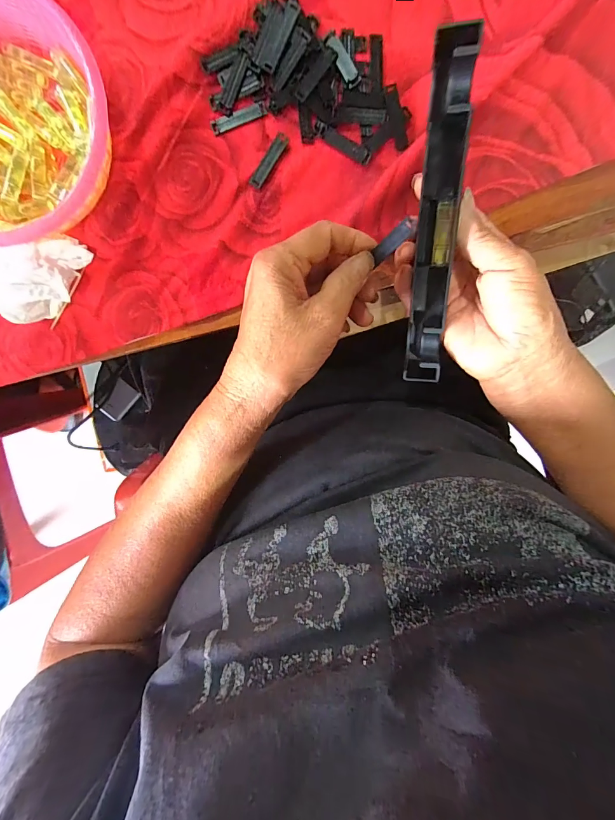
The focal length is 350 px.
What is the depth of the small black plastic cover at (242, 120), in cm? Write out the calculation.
Edge pixels: (212, 129), (265, 107)
Real span ≈ 4.6 cm
Span in the image = sqrt((265 - 212)^2 + (129 - 107)^2) = 57 px
Depth = focal length * real span / span in the image = 350 * 4.6 / 57 = 28.2 cm
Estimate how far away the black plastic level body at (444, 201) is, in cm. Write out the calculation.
Edge pixels: (459, 22), (415, 380)
Real span ≈ 25.0 cm
Span in the image = sqrt((459 - 415)^2 + (380 - 22)^2) = 361 px
Depth = focal length * real span / span in the image = 350 * 25.0 / 361 = 24.2 cm
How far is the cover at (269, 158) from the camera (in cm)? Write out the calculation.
Edge pixels: (285, 136), (253, 188)
Real span ≈ 5.0 cm
Span in the image = sqrt((285 - 253)^2 + (188 - 136)^2) = 61 px
Depth = focal length * real span / span in the image = 350 * 5.0 / 61 = 28.7 cm
